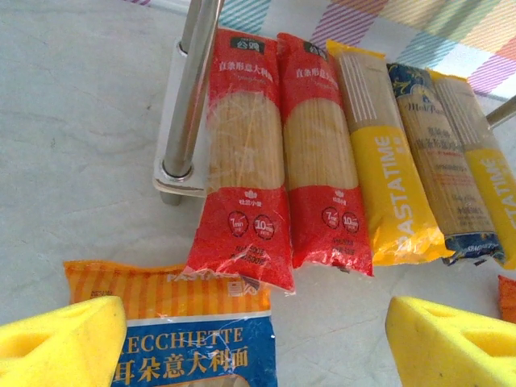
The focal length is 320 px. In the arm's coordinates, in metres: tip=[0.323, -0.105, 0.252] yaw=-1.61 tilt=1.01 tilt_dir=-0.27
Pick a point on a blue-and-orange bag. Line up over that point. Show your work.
Blue-and-orange bag: at (194, 355)
Going straight down, the gripper lands at: (175, 351)
Error right in the image ≈ 0.015 m
Error up in the image ≈ -0.002 m
Image right, in the arm's axes = (cos(yaw), sin(yaw)) = (cos(-1.61), sin(-1.61)) = (-0.039, -0.999)
Image up, in the arm's axes = (-sin(yaw), cos(yaw)) = (0.999, -0.039)
Move = error right * image right + error up * image up = 0.015 * (-0.039, -0.999) + (-0.002) * (0.999, -0.039) = (-0.003, -0.015) m
Goal = tip + move = (0.323, -0.105) + (-0.003, -0.015) = (0.320, -0.120) m
Distance to move = sqrt((-0.003)^2 + (-0.015)^2) = 0.015 m
Lined up already (within 0.02 m)? 0.015 < 0.02, so yes
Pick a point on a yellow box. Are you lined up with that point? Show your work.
Yellow box: at (379, 161)
Going straight down, the gripper lands at: (175, 351)
Error right in the image ≈ 0.185 m
Error up in the image ≈ 0.179 m
Image right, in the arm's axes = (cos(yaw), sin(yaw)) = (cos(-1.61), sin(-1.61)) = (-0.039, -0.999)
Image up, in the arm's axes = (-sin(yaw), cos(yaw)) = (0.999, -0.039)
Move = error right * image right + error up * image up = 0.185 * (-0.039, -0.999) + 0.179 * (0.999, -0.039) = (0.172, -0.192) m
Goal = tip + move = (0.323, -0.105) + (0.172, -0.192) = (0.495, -0.297) m
Distance to move = sqrt(0.172^2 + (-0.192)^2) = 0.258 m
Lined up (within 0.02 m)? 0.258 >= 0.02, so no
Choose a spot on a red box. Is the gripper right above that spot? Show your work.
Red box: at (243, 161)
Going straight down, the gripper lands at: (175, 351)
Error right in the image ≈ 0.033 m
Error up in the image ≈ 0.145 m
Image right, in the arm's axes = (cos(yaw), sin(yaw)) = (cos(-1.61), sin(-1.61)) = (-0.039, -0.999)
Image up, in the arm's axes = (-sin(yaw), cos(yaw)) = (0.999, -0.039)
Move = error right * image right + error up * image up = 0.033 * (-0.039, -0.999) + 0.145 * (0.999, -0.039) = (0.144, -0.039) m
Goal = tip + move = (0.323, -0.105) + (0.144, -0.039) = (0.467, -0.144) m
Distance to move = sqrt(0.144^2 + (-0.039)^2) = 0.149 m
Lined up (within 0.02 m)? 0.149 >= 0.02, so no
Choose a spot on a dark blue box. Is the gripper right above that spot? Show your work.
Dark blue box: at (439, 161)
Going straight down, the gripper lands at: (175, 351)
Error right in the image ≈ 0.280 m
Error up in the image ≈ 0.202 m
Image right, in the arm's axes = (cos(yaw), sin(yaw)) = (cos(-1.61), sin(-1.61)) = (-0.039, -0.999)
Image up, in the arm's axes = (-sin(yaw), cos(yaw)) = (0.999, -0.039)
Move = error right * image right + error up * image up = 0.280 * (-0.039, -0.999) + 0.202 * (0.999, -0.039) = (0.191, -0.288) m
Goal = tip + move = (0.323, -0.105) + (0.191, -0.288) = (0.514, -0.393) m
Distance to move = sqrt(0.191^2 + (-0.288)^2) = 0.346 m
Lined up (within 0.02 m)? 0.346 >= 0.02, so no
